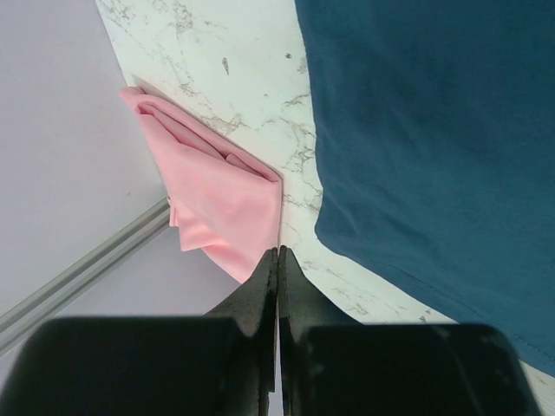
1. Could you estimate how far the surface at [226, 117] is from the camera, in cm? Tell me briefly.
Somewhere near 26.9cm.
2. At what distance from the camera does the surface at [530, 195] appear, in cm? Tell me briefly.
It's roughly 13.8cm from the lens.
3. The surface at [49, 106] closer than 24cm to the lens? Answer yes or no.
no
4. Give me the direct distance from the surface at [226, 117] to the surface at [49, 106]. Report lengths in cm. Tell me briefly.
roughly 19.1cm
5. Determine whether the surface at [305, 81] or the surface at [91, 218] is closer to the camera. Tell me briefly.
the surface at [305, 81]
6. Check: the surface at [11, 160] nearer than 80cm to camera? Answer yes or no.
yes
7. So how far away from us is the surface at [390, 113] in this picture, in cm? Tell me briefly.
Close to 16.0cm.
